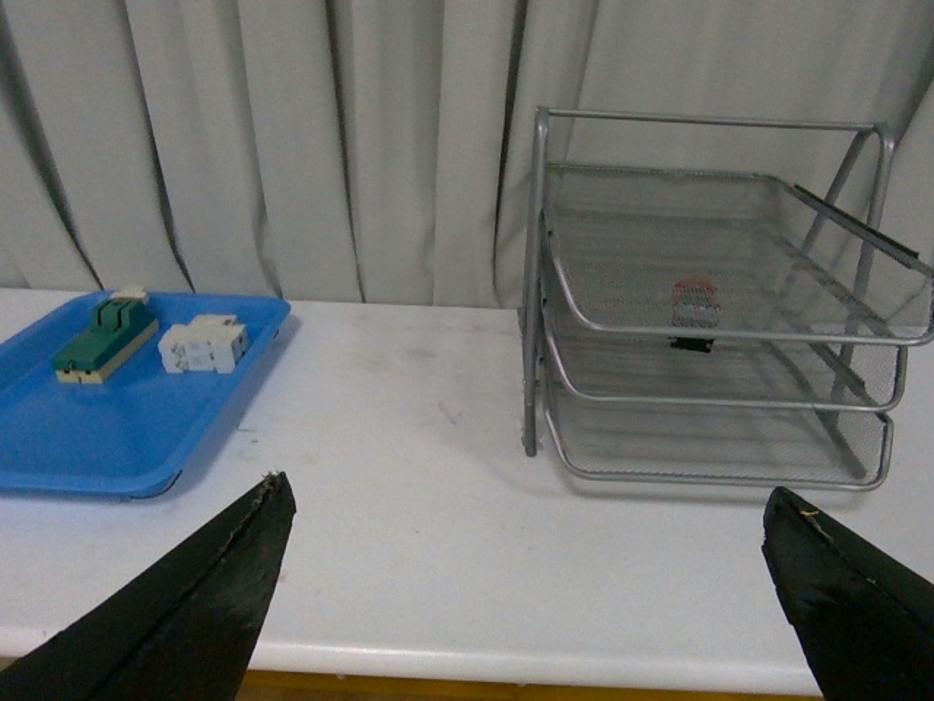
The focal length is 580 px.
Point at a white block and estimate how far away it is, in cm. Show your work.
Position in the image: (202, 346)
Endpoints: (158, 344), (247, 344)
Apparent size = 247 − 158 = 89 px
Physical size ≈ 8.6 cm
Depth = focal length × physical size / apparent size = 580 × 8.6 / 89 = 56.0 cm
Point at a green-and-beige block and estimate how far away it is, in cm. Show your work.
Position in the image: (102, 341)
Endpoints: (64, 381), (142, 303)
Apparent size = √((142 − 64)² + (381 − 303)²) = 110 px
Physical size ≈ 11.7 cm
Depth = focal length × physical size / apparent size = 580 × 11.7 / 110 = 61.7 cm
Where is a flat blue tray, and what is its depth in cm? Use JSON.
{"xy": [133, 424], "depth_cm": 52.5}
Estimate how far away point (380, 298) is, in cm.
73.7
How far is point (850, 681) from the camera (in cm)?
8.0
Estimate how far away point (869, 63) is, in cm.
57.3
